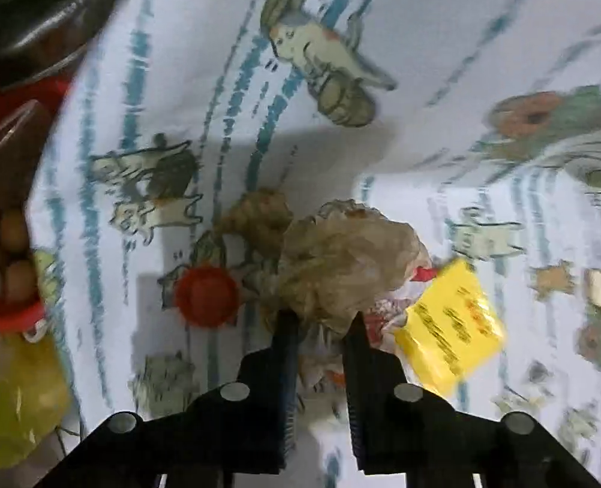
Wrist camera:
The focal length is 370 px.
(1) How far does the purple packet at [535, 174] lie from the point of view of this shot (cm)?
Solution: no purple packet in this image
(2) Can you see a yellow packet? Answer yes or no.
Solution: yes
